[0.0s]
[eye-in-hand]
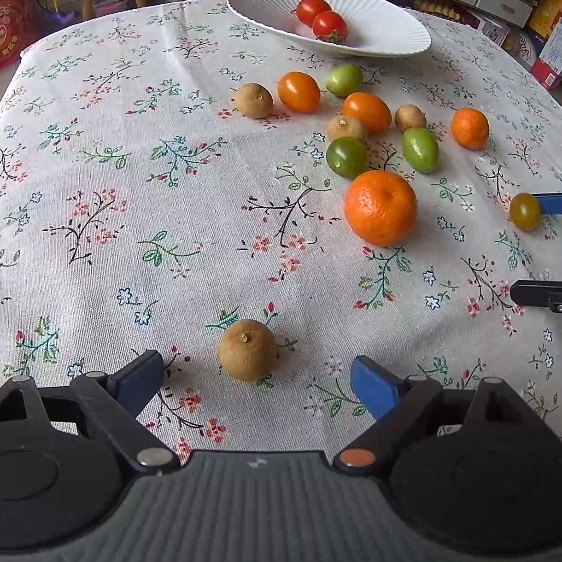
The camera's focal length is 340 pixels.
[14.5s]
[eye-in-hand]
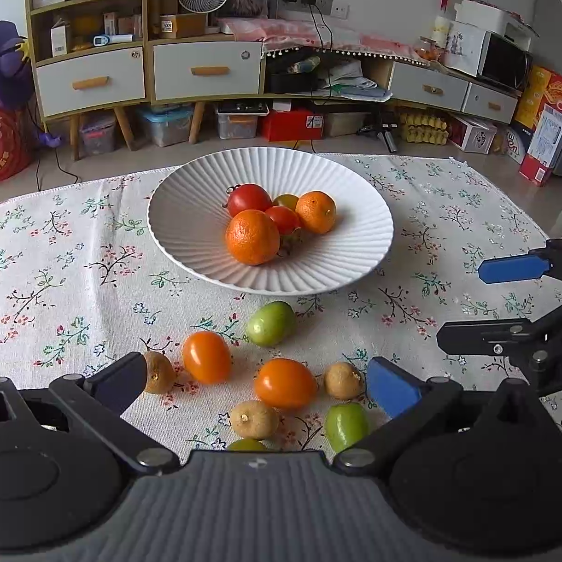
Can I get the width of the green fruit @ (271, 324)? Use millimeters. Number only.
35
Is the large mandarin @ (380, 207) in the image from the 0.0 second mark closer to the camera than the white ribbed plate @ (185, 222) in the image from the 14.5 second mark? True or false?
True
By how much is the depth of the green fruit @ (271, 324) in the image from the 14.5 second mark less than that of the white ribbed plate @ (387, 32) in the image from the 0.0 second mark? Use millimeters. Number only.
55
